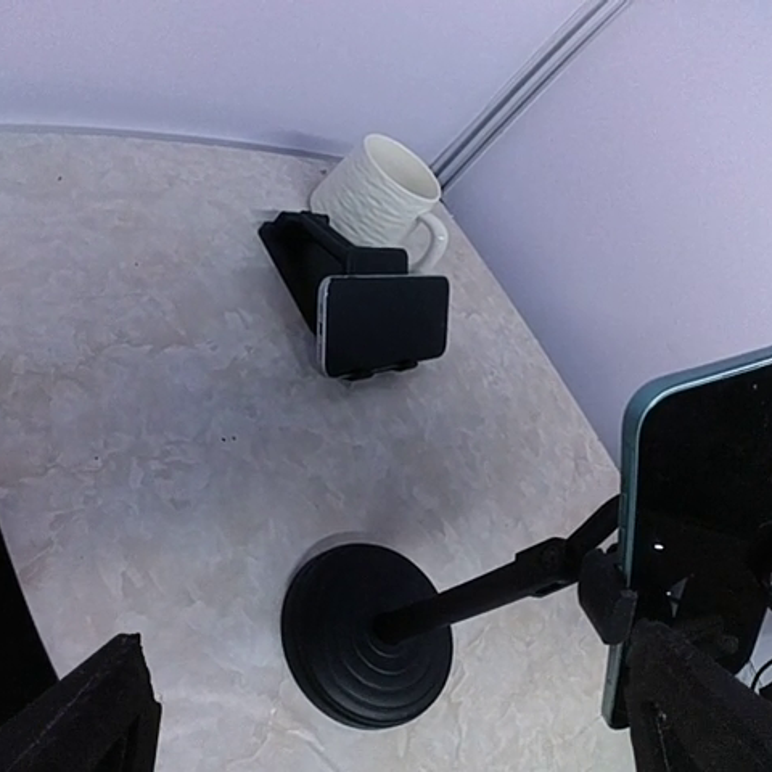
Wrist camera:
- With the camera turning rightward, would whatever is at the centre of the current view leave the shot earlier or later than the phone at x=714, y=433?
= earlier
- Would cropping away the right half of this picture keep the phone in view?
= no
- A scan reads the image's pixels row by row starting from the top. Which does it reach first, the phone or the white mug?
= the white mug
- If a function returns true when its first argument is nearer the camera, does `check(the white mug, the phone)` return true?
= no
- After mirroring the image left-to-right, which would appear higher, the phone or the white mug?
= the white mug
